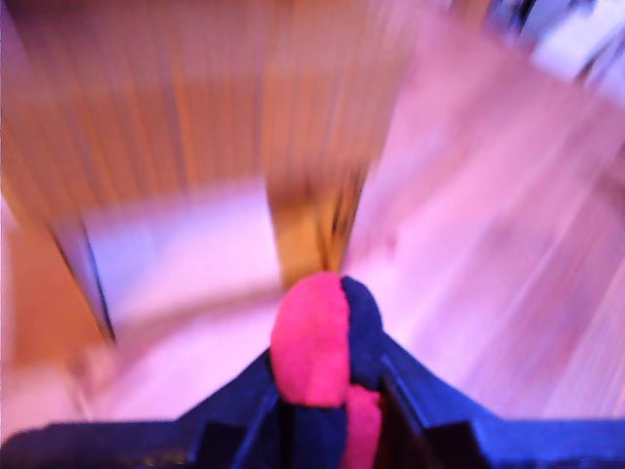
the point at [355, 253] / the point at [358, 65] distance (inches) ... 6.4
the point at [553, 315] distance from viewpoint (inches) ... 12.0
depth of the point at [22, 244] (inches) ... 11.2
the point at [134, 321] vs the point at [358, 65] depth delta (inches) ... 3.6
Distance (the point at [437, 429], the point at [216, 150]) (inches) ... 5.5
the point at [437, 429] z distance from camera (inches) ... 2.6
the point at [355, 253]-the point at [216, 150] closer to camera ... point at [216, 150]
